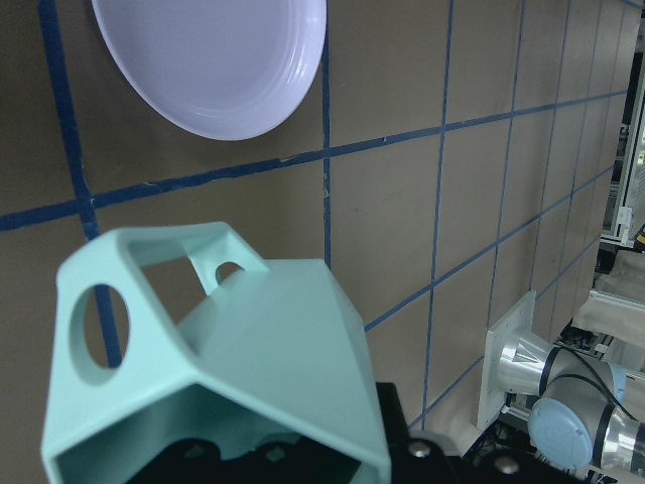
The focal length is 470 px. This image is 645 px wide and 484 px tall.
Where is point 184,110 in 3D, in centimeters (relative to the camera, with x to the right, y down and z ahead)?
(-9.9, -9.4, 33.1)

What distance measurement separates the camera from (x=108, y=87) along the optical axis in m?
0.306

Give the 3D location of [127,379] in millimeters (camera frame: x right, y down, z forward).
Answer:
(-47, 32, 111)

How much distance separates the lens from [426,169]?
2.096ft

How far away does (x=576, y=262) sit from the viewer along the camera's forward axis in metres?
1.459

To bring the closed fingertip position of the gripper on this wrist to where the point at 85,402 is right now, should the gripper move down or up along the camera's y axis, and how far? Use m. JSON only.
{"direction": "up", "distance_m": 0.019}

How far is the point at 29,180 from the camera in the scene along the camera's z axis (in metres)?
0.284

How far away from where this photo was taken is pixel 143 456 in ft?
0.466

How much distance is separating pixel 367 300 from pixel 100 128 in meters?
0.386

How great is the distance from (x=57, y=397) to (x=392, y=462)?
0.277ft

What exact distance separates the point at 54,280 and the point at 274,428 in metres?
0.243

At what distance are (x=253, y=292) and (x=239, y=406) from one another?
41 millimetres

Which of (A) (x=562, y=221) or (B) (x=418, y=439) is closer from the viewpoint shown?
(B) (x=418, y=439)

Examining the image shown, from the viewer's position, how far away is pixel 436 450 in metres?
0.113

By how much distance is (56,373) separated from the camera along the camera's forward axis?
0.398ft

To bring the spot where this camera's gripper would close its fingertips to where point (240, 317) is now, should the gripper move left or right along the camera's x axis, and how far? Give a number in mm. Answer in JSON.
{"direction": "left", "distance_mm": 38}

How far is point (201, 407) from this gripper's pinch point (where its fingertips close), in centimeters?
5.8

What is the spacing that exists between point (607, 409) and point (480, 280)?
316 millimetres

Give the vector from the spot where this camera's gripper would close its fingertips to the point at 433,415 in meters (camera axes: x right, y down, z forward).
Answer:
(0.186, 0.257, 0.694)

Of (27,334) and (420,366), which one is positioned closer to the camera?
(27,334)

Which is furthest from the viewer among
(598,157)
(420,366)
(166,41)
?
(598,157)

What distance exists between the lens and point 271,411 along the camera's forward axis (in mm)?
112

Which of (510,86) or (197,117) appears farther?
(510,86)

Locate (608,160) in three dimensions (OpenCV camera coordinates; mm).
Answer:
(897, -263, 1478)

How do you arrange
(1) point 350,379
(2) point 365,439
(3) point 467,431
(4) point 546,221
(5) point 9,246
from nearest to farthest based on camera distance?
(2) point 365,439 → (1) point 350,379 → (5) point 9,246 → (3) point 467,431 → (4) point 546,221

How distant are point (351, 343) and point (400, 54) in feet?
1.508

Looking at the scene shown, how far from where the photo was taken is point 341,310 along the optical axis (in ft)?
0.562
